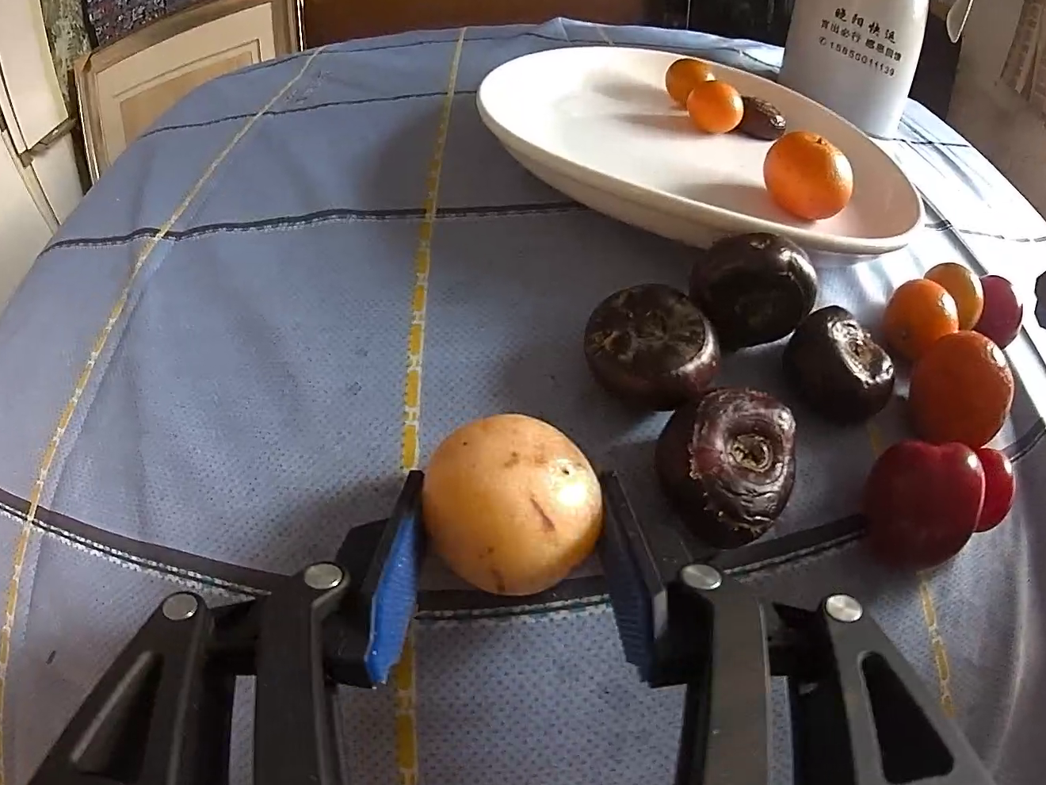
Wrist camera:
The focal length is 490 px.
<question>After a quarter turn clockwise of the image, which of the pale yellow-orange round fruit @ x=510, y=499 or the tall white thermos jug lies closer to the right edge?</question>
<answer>The tall white thermos jug</answer>
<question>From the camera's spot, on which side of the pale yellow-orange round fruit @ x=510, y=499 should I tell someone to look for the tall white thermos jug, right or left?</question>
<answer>Right</answer>
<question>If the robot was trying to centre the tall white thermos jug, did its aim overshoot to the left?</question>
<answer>Yes</answer>
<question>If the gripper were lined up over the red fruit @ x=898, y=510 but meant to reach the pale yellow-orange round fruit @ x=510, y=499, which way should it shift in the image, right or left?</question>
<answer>Left</answer>
